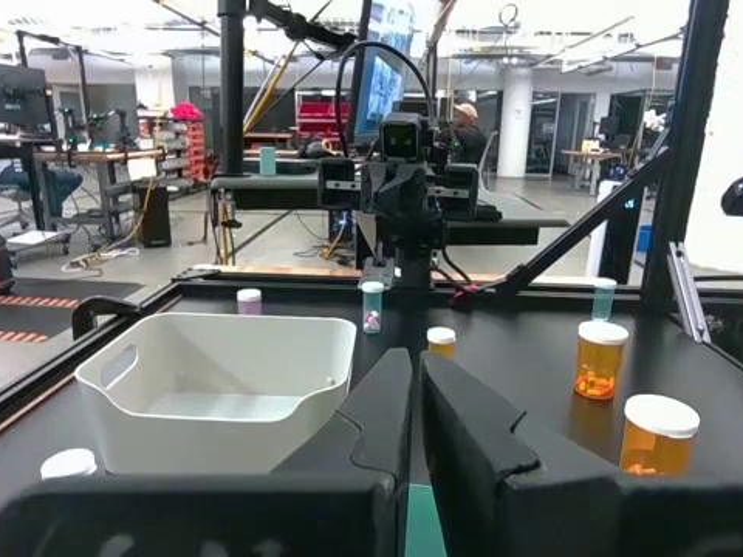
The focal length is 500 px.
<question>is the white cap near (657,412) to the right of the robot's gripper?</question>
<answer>yes</answer>
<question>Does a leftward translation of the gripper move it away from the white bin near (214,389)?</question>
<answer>no</answer>
